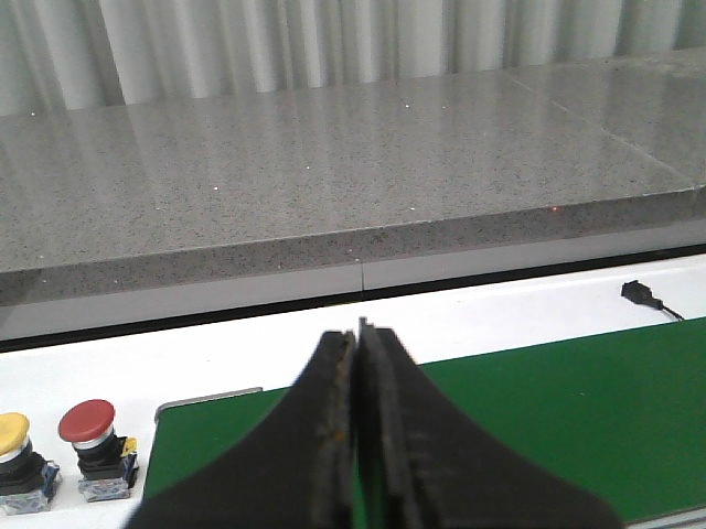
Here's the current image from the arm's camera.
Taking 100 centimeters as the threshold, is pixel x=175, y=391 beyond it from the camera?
no
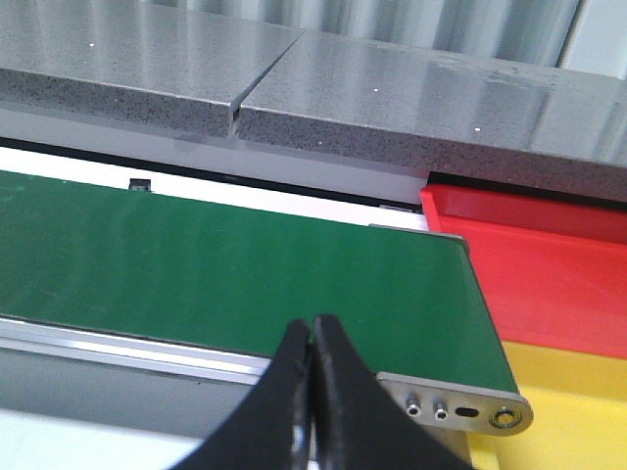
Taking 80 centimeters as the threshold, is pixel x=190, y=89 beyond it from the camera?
no
